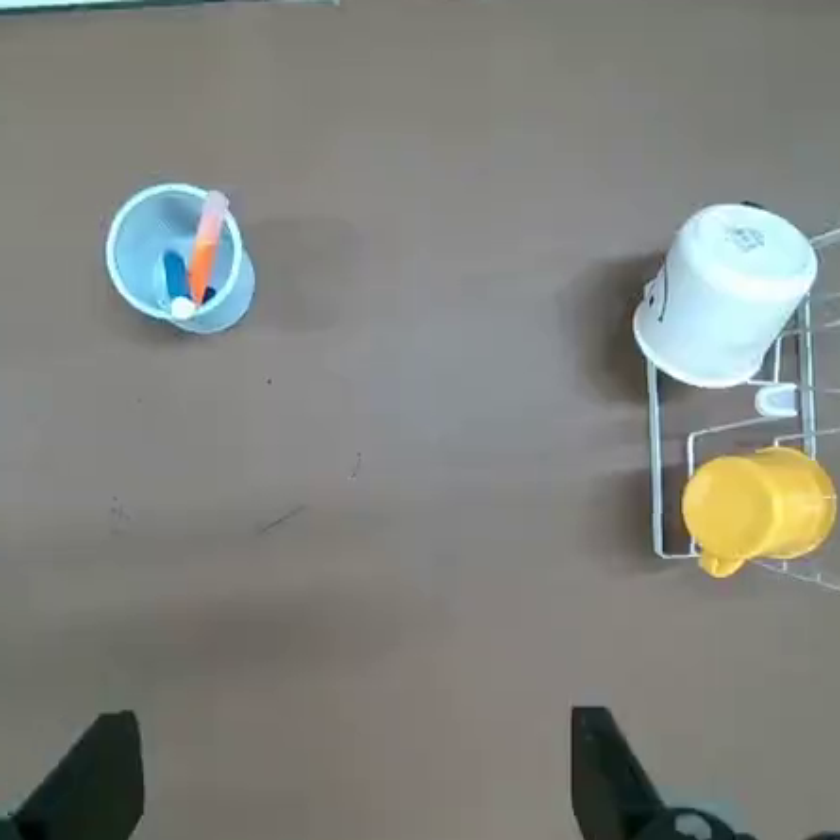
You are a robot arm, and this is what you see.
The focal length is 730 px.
fingers to the yellow IKEA cup forward along the gripper's axis: 28.5 centimeters.
side shift to align with the yellow IKEA cup: Right: 22.7 centimeters.
